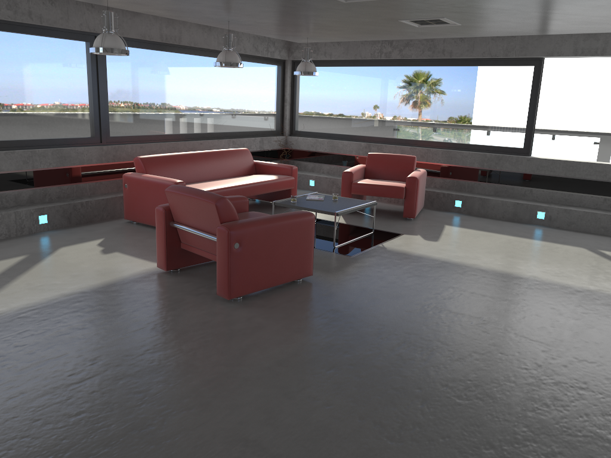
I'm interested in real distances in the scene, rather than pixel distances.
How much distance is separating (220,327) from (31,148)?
4221 mm

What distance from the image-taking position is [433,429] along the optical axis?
284 cm

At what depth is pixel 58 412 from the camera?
286cm

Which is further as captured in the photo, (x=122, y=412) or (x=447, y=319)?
(x=447, y=319)

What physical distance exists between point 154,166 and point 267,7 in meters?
2.67

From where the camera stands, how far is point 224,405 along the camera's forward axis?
9.80 feet

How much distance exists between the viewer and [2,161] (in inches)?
248

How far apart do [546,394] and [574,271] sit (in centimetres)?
296

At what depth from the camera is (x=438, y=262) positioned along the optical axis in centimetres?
586

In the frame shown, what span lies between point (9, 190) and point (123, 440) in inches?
192

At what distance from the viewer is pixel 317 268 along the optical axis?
18.1ft

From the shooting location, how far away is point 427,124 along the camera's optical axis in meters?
9.28

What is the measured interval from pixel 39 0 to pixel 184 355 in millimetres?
5121

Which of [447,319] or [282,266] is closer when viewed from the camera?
[447,319]

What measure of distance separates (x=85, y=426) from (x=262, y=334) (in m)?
1.44

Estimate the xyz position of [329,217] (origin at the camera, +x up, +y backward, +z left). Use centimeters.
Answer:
(17, -794, -36)

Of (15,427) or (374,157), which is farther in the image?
(374,157)

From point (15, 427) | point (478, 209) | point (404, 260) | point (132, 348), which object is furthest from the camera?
point (478, 209)

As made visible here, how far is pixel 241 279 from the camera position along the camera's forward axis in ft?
14.7

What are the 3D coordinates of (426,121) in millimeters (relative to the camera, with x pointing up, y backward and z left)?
(1880, -9288, -2121)

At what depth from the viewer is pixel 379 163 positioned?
869 cm

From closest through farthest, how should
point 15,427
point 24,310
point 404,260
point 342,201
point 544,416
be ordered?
point 15,427 < point 544,416 < point 24,310 < point 404,260 < point 342,201

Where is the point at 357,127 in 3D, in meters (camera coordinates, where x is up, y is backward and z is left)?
(1.94, -10.07, -0.98)
